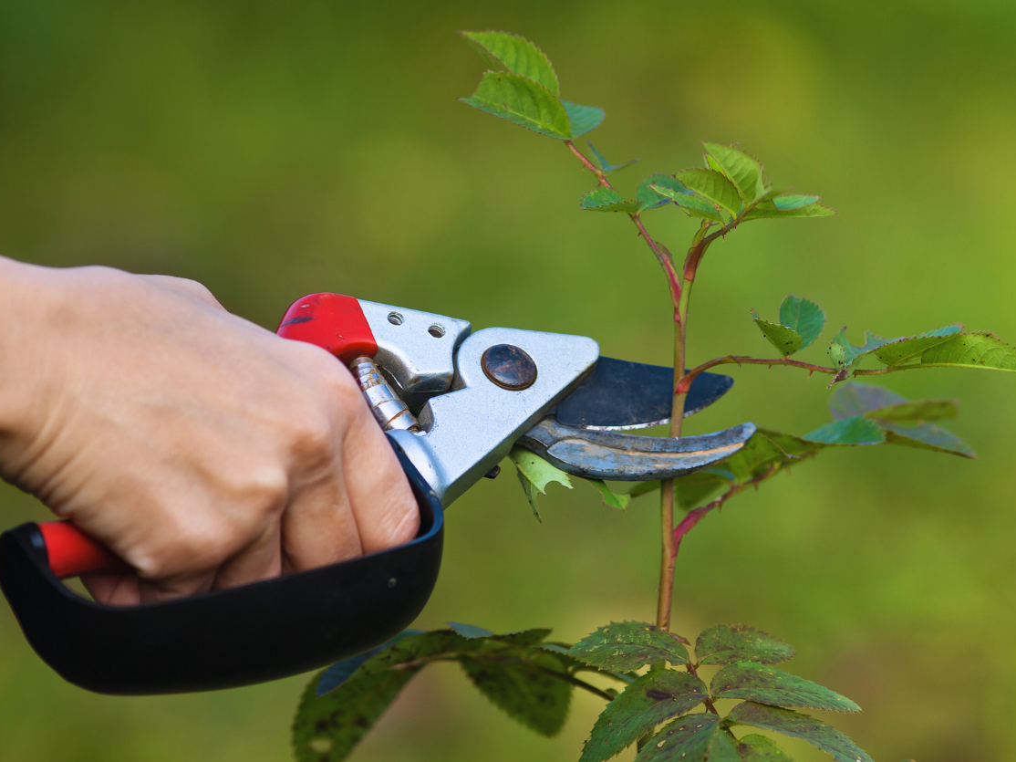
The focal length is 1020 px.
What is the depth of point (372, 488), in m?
0.262
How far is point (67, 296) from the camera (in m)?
0.229
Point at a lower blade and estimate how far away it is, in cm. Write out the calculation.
Pixel: (629, 452)
Edge pixels: (519, 444), (741, 446)
Apparent size = √((741 − 519)² + (446 − 444)²) = 222 px
True size ≈ 6.6 cm
Depth = focal length × true size ÷ apparent size = 1020 × 6.6 ÷ 222 = 30.3 cm
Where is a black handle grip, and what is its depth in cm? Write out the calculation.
Pixel: (223, 617)
Edge pixels: (27, 638), (431, 589)
Apparent size = √((431 − 27)² + (638 − 589)²) = 407 px
True size ≈ 9.4 cm
Depth = focal length × true size ÷ apparent size = 1020 × 9.4 ÷ 407 = 23.6 cm
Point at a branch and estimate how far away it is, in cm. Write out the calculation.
Pixel: (640, 227)
Edge pixels: (572, 140), (677, 308)
Apparent size = √((677 − 572)² + (308 − 140)²) = 198 px
True size ≈ 5.9 cm
Depth = focal length × true size ÷ apparent size = 1020 × 5.9 ÷ 198 = 30.4 cm
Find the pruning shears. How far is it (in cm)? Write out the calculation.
Pixel: (440, 463)
Edge pixels: (48, 662), (721, 375)
Apparent size = √((721 − 48)² + (662 − 375)²) = 732 px
True size ≈ 21.1 cm
Depth = focal length × true size ÷ apparent size = 1020 × 21.1 ÷ 732 = 29.4 cm
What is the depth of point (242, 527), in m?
0.236
